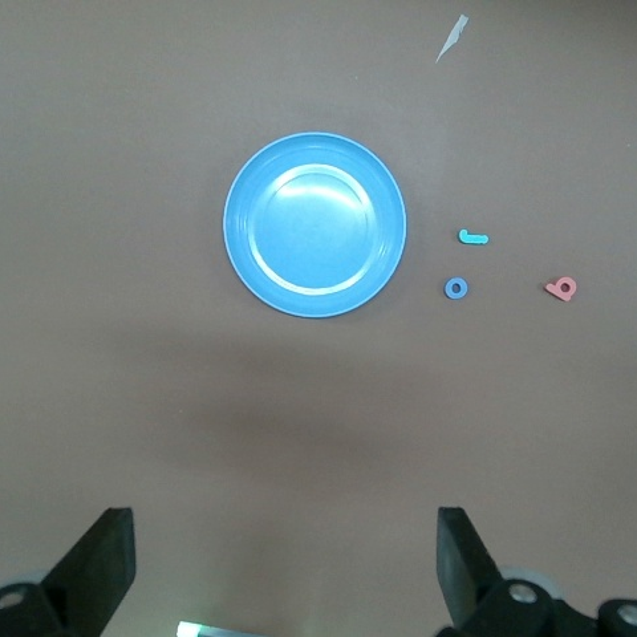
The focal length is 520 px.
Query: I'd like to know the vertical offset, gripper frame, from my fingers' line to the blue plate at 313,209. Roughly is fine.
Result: 153 mm up.
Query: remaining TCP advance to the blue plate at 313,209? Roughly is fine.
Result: It's 420 mm.
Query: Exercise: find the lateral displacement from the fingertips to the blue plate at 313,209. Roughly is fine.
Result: Best guess: 3 mm to the right.
